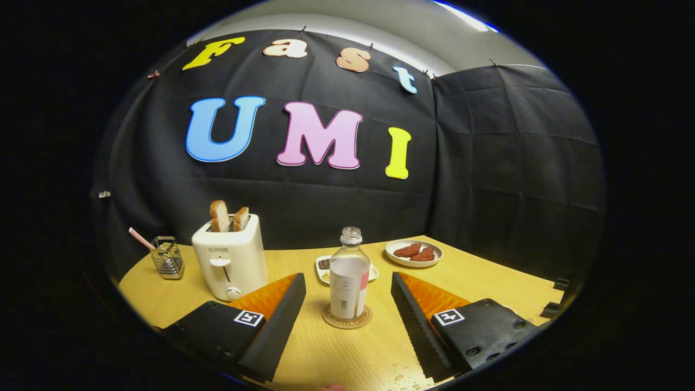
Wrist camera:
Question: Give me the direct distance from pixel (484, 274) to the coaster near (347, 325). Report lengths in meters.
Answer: 0.423 meters

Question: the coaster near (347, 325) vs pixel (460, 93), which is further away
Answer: pixel (460, 93)

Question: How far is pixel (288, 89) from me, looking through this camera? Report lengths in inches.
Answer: 21.4 inches

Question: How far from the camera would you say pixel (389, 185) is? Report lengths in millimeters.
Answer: 858 millimeters

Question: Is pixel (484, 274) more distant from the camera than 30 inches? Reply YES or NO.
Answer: NO

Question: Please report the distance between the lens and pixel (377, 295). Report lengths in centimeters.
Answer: 31.9 centimeters

